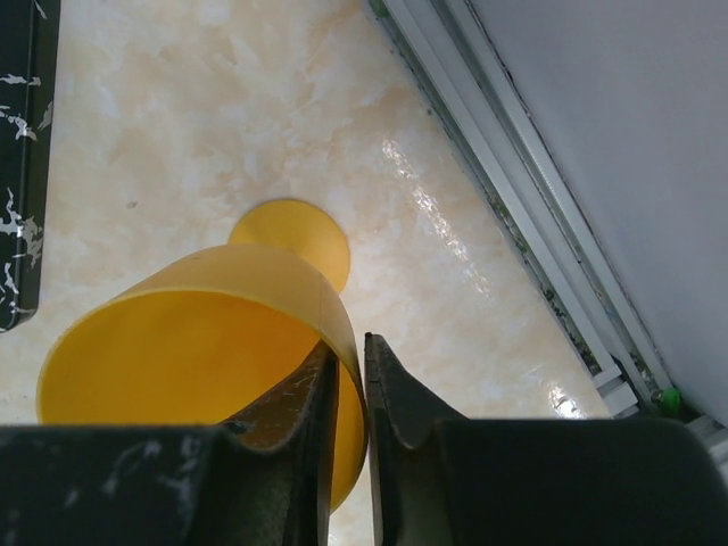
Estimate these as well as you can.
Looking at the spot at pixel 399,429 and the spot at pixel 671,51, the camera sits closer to the spot at pixel 399,429.
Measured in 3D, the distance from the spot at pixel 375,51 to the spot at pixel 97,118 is 6.2 inches.
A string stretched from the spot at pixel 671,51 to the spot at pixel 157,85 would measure 9.4 inches.
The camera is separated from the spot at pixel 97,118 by 9.6 inches.
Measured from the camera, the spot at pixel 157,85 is 9.5 inches away.
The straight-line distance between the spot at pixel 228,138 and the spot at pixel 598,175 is 8.4 inches.
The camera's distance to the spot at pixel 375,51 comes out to 9.6 inches.
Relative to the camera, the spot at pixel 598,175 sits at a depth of 10.0 inches.
